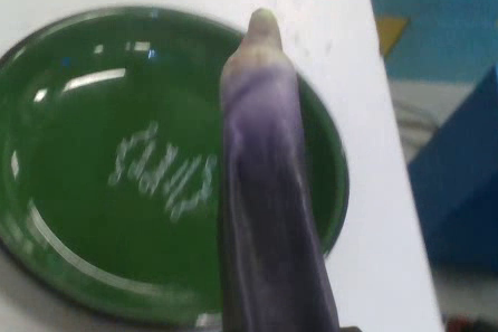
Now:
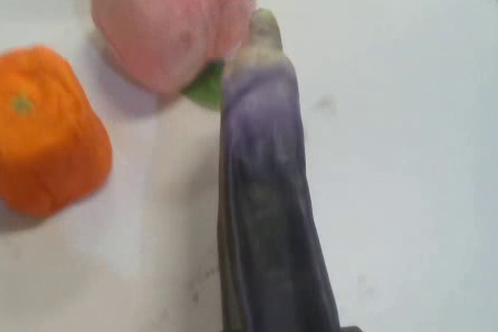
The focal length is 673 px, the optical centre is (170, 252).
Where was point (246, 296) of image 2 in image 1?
moved
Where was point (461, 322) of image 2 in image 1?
out of view
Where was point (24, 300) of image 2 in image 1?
out of view
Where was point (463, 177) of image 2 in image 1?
out of view
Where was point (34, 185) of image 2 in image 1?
out of view
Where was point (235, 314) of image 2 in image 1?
moved
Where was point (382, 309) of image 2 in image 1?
out of view
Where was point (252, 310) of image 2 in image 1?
moved
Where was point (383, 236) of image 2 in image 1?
out of view
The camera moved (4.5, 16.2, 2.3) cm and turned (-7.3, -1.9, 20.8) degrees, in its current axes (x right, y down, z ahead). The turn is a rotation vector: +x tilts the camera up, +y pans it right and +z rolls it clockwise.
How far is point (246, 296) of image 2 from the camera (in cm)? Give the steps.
In image 1: it moved, so can't triangulate
Estimated depth ≈ 17.6 cm
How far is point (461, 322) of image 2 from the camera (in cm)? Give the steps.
In image 1: out of view, so can't triangulate
Estimated depth ≈ 28.6 cm
